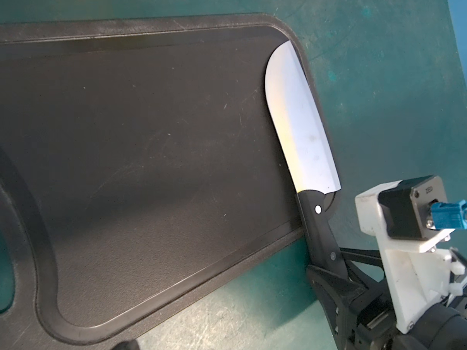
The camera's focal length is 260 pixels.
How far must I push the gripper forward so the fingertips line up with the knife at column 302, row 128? 19.9 cm
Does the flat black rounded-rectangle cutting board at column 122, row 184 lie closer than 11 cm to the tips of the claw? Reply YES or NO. NO
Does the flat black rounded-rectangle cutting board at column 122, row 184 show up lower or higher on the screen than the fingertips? higher
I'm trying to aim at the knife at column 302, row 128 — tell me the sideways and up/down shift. right: 3.5 cm, up: 2.0 cm
